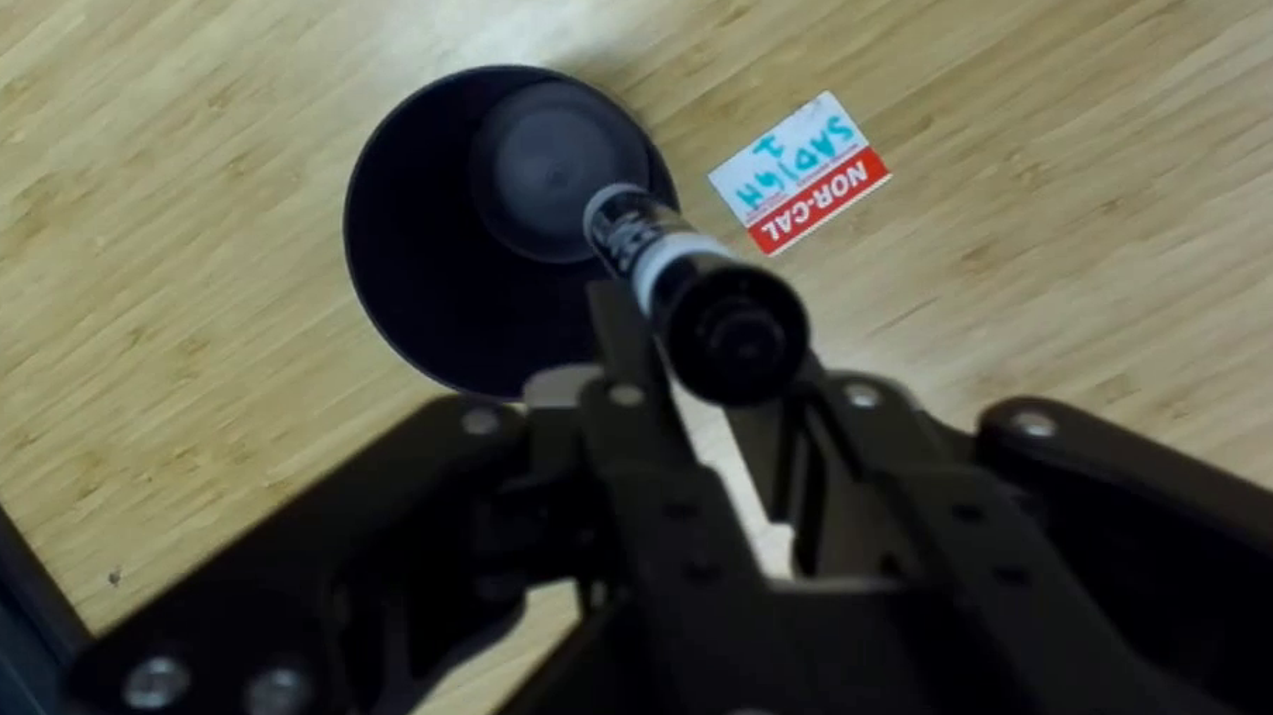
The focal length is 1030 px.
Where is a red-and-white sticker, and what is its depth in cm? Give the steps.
Position in the image: (803, 175)
Endpoints: (738, 219), (861, 132)
Span in the image = sqrt((861 - 738)^2 + (219 - 132)^2) = 151 px
Physical span: about 5.1 cm
Depth = focal length * physical span / span in the image = 1030 * 5.1 / 151 = 34.8 cm
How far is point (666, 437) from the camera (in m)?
0.119
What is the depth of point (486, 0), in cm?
36.8
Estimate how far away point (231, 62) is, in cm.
38.8
